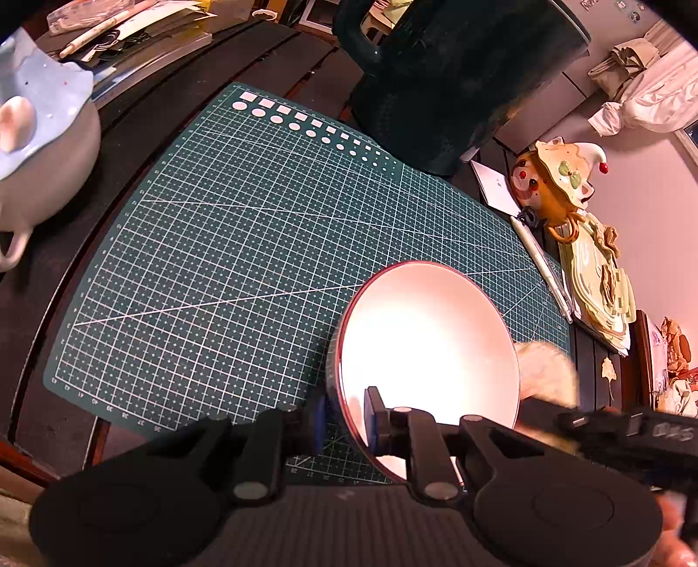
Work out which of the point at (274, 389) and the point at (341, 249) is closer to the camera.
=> The point at (274, 389) and the point at (341, 249) differ in depth, and the closer of them is the point at (274, 389).
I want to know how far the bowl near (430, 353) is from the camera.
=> The bowl near (430, 353) appears at a camera distance of 0.176 m.
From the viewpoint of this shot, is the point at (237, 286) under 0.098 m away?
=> No
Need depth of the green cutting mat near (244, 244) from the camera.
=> Judging by eye, the green cutting mat near (244, 244) is 0.193 m from the camera.
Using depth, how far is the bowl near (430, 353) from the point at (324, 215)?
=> The segment joining the bowl near (430, 353) and the point at (324, 215) has a length of 0.124 m.
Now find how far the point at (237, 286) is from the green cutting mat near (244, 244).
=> The segment joining the green cutting mat near (244, 244) and the point at (237, 286) has a length of 0.029 m.
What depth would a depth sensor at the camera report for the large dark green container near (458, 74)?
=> The large dark green container near (458, 74) is at a depth of 0.197 m.
